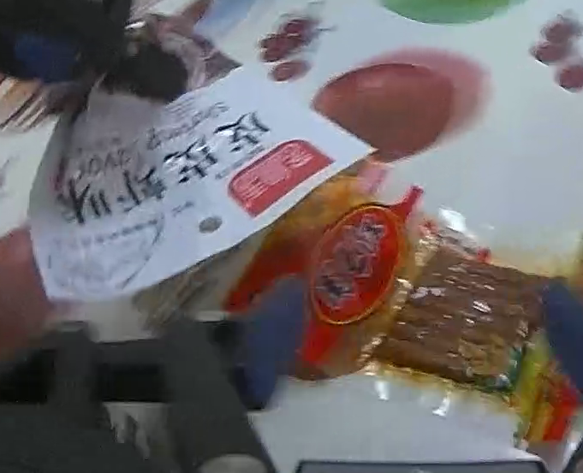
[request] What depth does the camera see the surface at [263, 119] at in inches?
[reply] About 9.1 inches
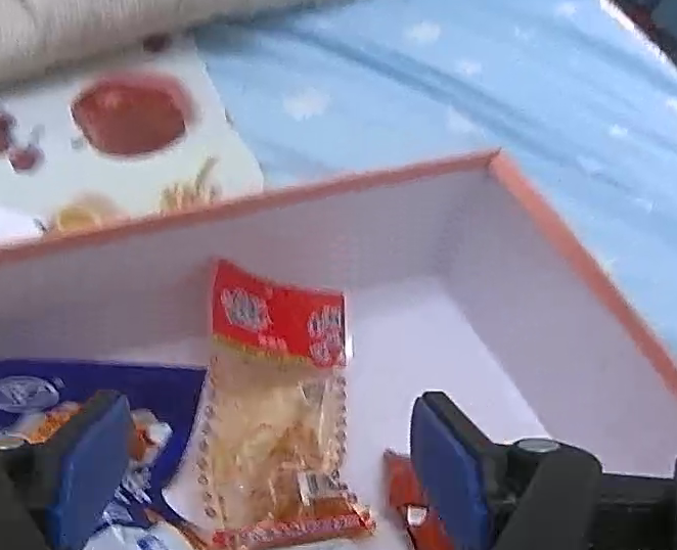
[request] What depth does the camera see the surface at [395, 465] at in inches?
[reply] About 16.4 inches
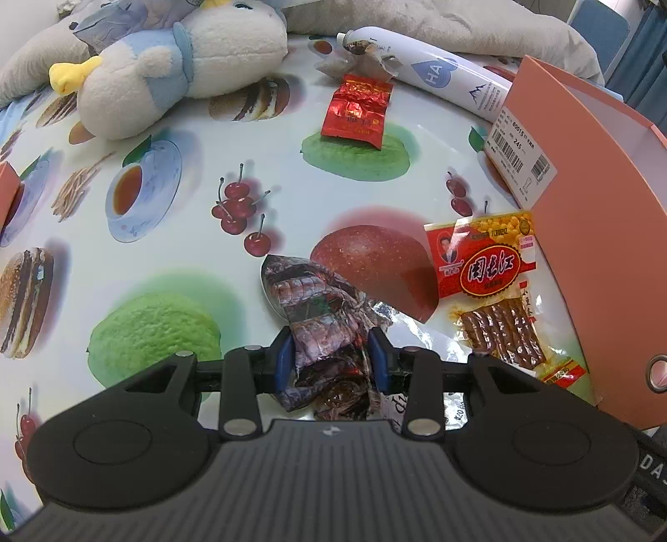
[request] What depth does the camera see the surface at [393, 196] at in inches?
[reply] About 9.0 inches
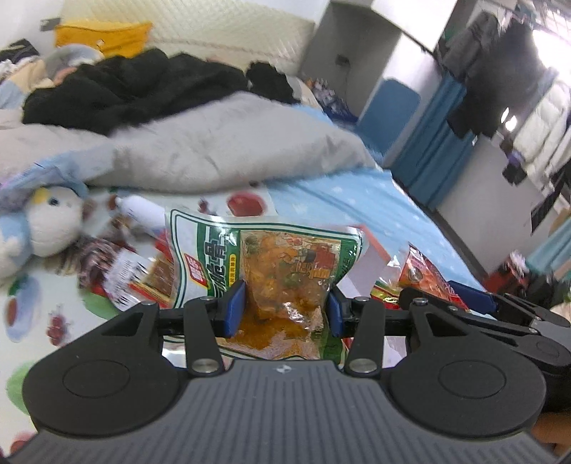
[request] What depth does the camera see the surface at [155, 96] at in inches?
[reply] About 24.5 inches
